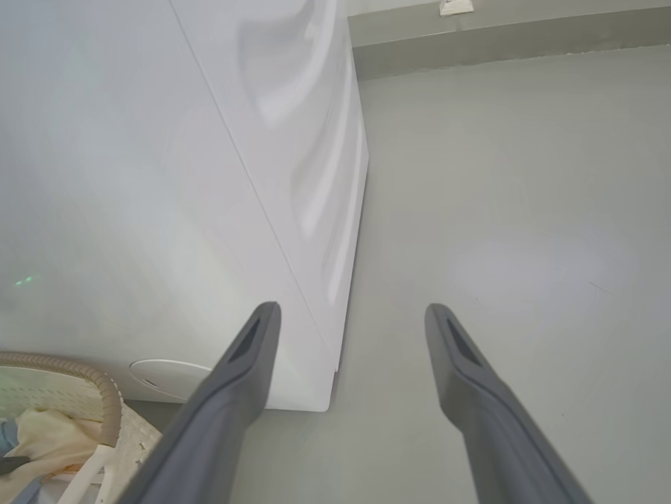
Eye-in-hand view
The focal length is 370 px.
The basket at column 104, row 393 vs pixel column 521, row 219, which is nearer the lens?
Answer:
The basket at column 104, row 393
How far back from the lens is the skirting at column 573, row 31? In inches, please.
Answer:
31.5 inches
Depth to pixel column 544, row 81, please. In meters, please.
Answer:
0.762 meters
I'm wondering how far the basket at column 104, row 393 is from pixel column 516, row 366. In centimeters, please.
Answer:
36.7 centimeters
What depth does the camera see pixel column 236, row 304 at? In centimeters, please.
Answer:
21.0 centimeters
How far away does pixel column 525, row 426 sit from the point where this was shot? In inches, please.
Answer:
2.6 inches
